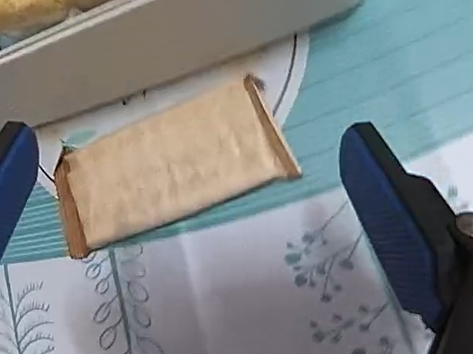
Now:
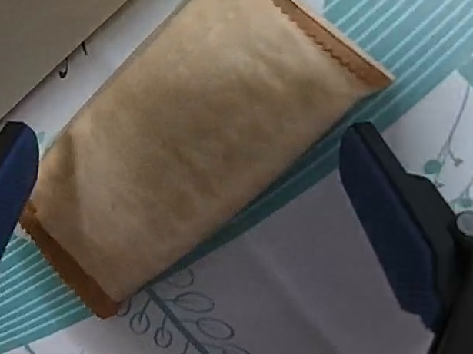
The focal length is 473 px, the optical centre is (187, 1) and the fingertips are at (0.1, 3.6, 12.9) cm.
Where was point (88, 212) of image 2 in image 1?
[101, 182]
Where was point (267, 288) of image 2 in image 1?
[181, 276]
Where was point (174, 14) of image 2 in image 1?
[200, 94]
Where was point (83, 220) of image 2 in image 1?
[95, 186]
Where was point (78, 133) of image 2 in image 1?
[119, 136]
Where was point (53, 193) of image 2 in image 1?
[86, 165]
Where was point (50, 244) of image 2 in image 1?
[69, 194]
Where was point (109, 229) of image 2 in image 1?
[108, 197]
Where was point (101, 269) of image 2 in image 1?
[90, 222]
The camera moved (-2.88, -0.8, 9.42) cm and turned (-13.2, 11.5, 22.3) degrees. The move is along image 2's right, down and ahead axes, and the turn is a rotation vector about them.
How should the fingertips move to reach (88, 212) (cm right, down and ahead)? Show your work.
Match in image 1: (101, 182)
Lens distortion: noticeable, but triangulation still works here
With the camera's turn undone = (101, 182) rotated by (13.2, -11.5, -22.3) degrees = (64, 109)
Parallax in y = 109 − 212 = -103 px
Pixels from centre = 109 − 1 = 108 px
Depth = (focal length × move down − pixels from centre × move ahead) / parallax = (473 × (-0.8) − 108 × 9.42) / (-103) = (-378.4 − 1017.36) / (-103) = -1395.76 / (-103) = 13.6 cm
Right of the camera ≈ -3.1 cm
Down from the camera ≈ 6.7 cm
From the fingertips = (right, down, depth) − fingertips = (-3.1, 6.7, 13.6) − (0.1, 3.6, 12.9) = (-3.2, 3.1, 0.7) cm
Between the fingers? no
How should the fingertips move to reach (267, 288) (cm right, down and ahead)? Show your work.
Match in image 1: (181, 276)
Lens distortion: noticeable, but triangulation still works here
With the camera's turn undone = (181, 276) rotated by (13.2, -11.5, -22.3) degrees = (168, 149)
Parallax in y = 149 − 288 = -139 px
Pixels from centre = 149 − 1 = 148 px
Depth = (focal length × move down − pixels from centre × move ahead) / parallax = (473 × (-0.8) − 148 × 9.42) / (-139) = (-378.4 − 1394.16) / (-139) = -1772.56 / (-139) = 12.8 cm
Right of the camera ≈ 2.5 cm
Down from the camera ≈ 9.1 cm
From the fingertips = (right, down, depth) − fingertips = (2.5, 9.1, 12.8) − (0.1, 3.6, 12.9) = (2.4, 5.5, -0.1) cm
Between the fingers? no
